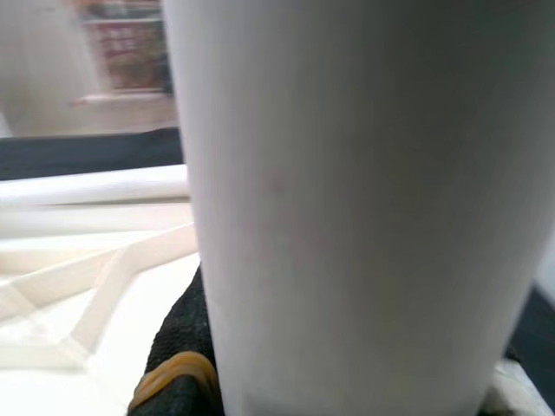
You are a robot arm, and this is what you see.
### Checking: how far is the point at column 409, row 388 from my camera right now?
about 6.0cm

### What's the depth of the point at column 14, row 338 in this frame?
about 25.9cm

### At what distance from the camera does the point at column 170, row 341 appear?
about 6.9cm

